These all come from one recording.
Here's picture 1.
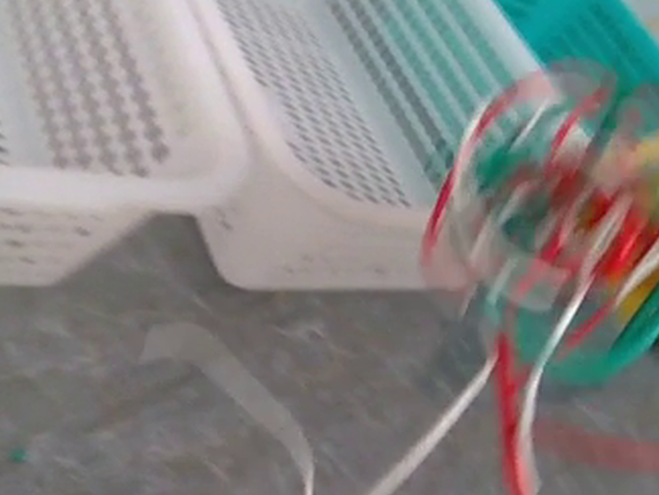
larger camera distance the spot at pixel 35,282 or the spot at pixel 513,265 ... spot at pixel 35,282
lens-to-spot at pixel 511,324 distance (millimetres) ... 164
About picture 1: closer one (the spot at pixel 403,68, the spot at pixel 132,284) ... spot at pixel 132,284
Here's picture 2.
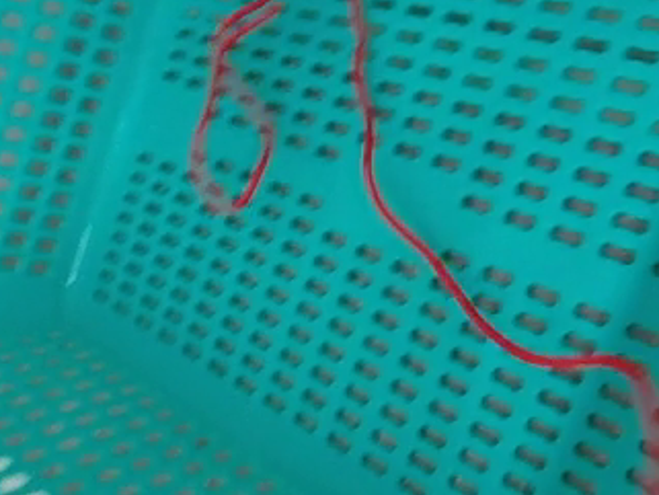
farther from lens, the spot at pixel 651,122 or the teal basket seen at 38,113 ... teal basket seen at 38,113
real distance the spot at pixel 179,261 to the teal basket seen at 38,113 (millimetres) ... 85
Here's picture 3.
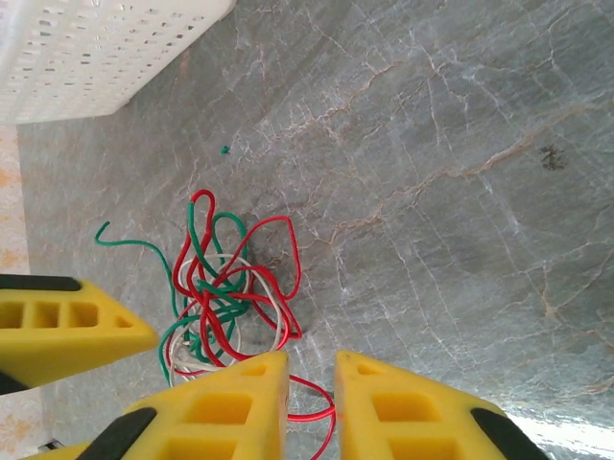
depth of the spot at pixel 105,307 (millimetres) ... 152
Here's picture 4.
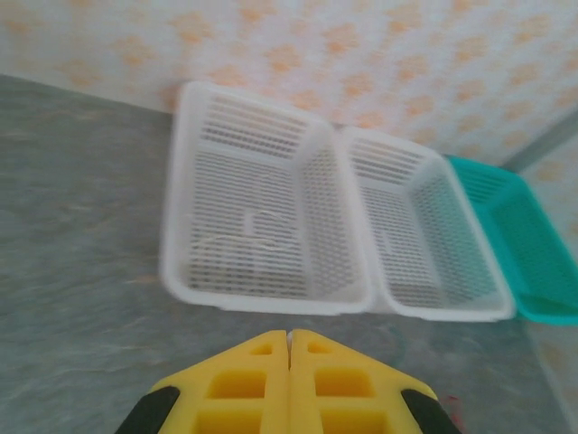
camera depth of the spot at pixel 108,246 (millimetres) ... 449
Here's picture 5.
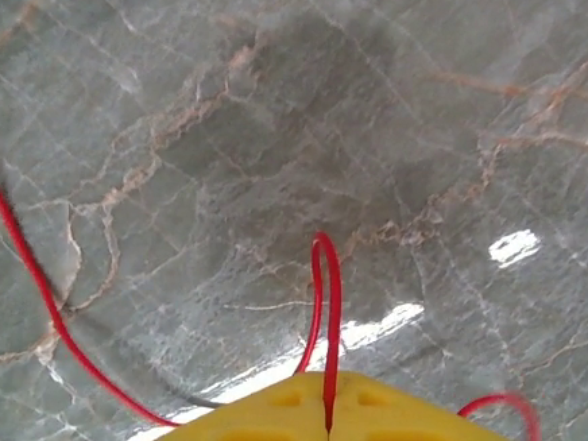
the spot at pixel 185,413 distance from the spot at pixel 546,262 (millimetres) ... 95
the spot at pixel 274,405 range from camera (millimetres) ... 79
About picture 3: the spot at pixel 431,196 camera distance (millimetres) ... 145
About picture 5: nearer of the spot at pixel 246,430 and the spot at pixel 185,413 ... spot at pixel 246,430
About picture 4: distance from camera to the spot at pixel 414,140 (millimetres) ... 755
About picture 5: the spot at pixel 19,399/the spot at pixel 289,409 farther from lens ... spot at pixel 19,399
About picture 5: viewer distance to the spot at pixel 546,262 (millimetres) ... 119
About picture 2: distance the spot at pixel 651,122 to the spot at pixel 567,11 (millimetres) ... 45
